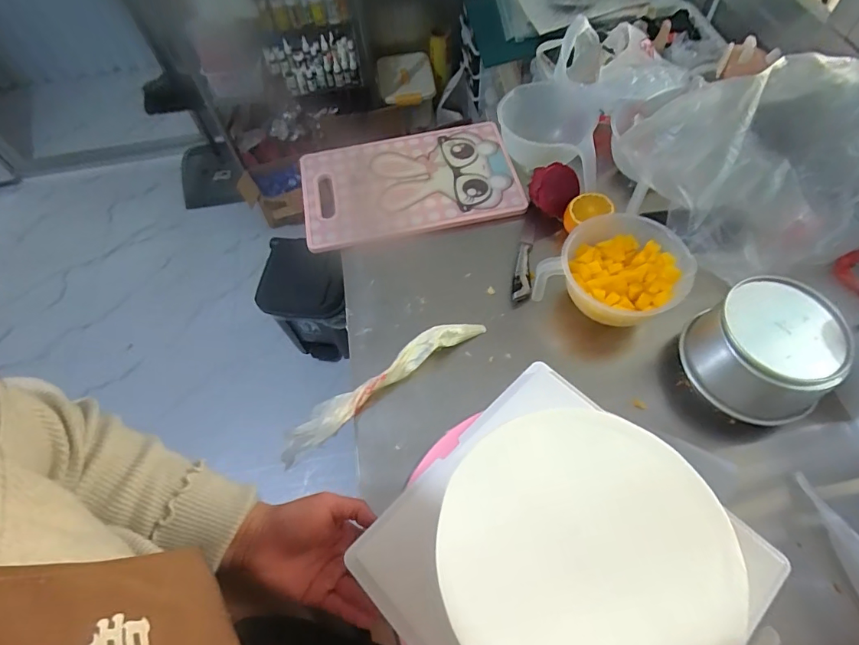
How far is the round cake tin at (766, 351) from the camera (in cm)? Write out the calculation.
Opposite edges: (711, 405), (824, 296)
Real size ≈ 18.3 cm
Size in pixels = √((824 − 711)² + (405 − 296)²) = 157 px
Focal length ≈ 470 px
Depth = focal length × real size ÷ size in pixels = 470 × 18.3 ÷ 157 = 54.8 cm
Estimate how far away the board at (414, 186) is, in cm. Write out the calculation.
Opposite edges: (303, 210), (516, 170)
Real size ≈ 36.8 cm
Size in pixels = √((516 − 303)² + (210 − 170)²) = 217 px
Depth = focal length × real size ÷ size in pixels = 470 × 36.8 ÷ 217 = 79.7 cm
